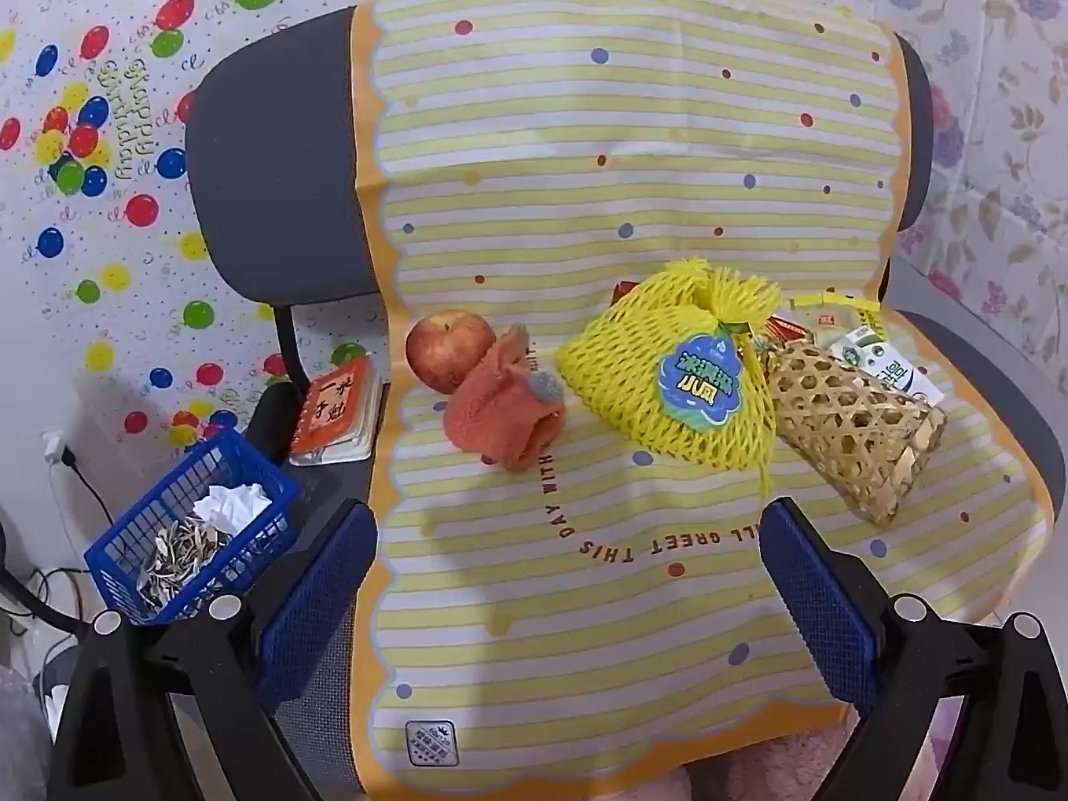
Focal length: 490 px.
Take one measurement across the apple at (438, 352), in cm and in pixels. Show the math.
Actual size ≈ 7.5 cm
Edges: (417, 377), (473, 314)
Size in pixels = √((473 - 417)² + (377 - 314)²) = 84 px
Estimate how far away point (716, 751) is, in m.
0.205
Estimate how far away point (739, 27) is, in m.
0.360
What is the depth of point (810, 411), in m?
0.306
